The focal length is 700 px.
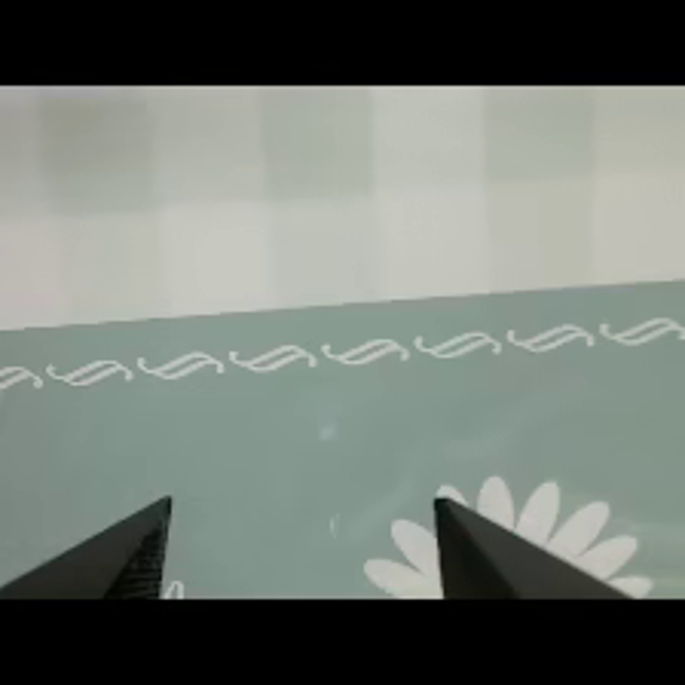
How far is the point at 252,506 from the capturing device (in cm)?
29.3

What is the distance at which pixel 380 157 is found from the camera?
0.903 ft

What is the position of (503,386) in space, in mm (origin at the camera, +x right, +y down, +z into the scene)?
(83, 3, 284)

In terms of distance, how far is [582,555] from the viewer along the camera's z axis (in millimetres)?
292

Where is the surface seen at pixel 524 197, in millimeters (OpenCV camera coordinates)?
(90, -72, 277)

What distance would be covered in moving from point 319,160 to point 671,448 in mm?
183

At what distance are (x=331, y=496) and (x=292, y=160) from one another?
137 millimetres

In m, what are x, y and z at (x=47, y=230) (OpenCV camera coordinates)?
(-0.099, -0.059, 0.278)

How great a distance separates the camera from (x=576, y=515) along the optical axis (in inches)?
11.42

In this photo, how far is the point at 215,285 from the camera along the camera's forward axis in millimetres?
281

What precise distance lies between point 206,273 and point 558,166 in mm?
145

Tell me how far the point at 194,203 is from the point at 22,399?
0.11 m

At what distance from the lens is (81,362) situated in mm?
285

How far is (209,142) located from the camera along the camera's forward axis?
10.77 inches

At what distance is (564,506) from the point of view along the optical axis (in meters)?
0.29

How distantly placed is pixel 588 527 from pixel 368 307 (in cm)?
12.9

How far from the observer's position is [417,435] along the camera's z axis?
0.941 ft

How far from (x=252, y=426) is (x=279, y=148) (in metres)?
0.11
